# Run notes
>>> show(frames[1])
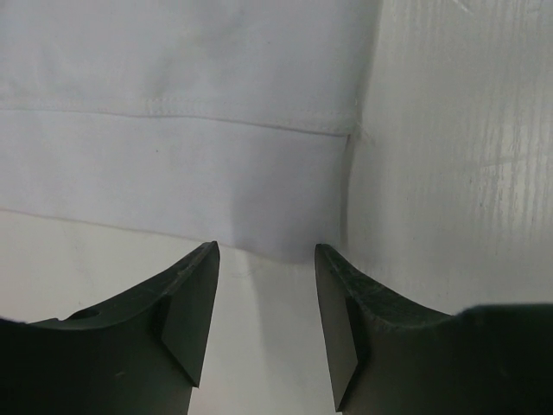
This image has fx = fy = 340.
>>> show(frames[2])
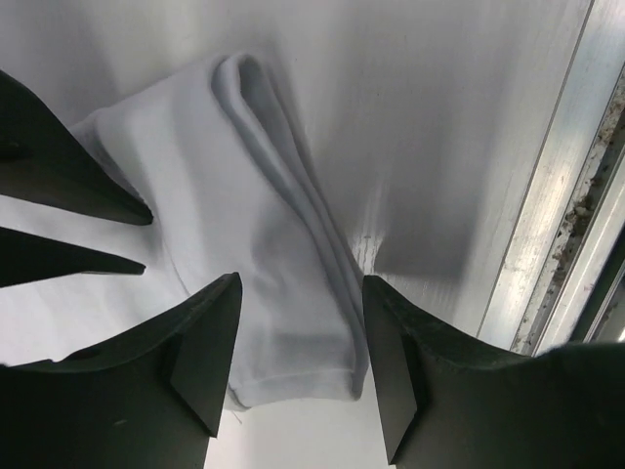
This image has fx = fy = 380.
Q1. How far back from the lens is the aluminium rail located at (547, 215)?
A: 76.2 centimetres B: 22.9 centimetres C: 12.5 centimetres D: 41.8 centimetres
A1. C: 12.5 centimetres

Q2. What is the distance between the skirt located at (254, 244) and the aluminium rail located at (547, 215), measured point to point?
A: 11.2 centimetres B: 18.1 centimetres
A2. A: 11.2 centimetres

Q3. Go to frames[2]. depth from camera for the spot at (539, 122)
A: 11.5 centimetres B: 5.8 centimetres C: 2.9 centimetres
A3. A: 11.5 centimetres

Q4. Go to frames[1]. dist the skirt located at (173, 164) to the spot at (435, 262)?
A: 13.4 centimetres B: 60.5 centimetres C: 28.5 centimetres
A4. A: 13.4 centimetres

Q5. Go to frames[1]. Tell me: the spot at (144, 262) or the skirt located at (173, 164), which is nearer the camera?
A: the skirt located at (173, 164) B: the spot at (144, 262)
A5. A: the skirt located at (173, 164)

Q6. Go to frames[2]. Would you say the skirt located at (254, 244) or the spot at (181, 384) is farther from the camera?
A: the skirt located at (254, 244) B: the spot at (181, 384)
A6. A: the skirt located at (254, 244)

